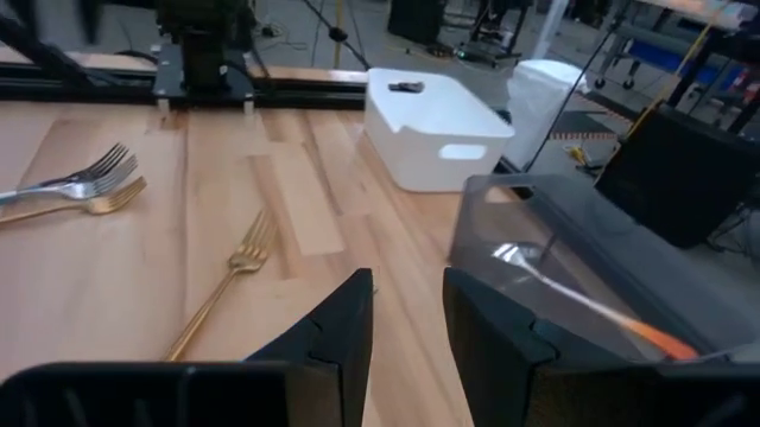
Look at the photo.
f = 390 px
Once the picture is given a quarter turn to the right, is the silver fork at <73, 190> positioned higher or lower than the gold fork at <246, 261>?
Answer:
Higher
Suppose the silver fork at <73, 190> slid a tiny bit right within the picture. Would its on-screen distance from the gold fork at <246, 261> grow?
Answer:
No
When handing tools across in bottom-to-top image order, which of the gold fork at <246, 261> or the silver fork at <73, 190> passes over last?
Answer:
The silver fork
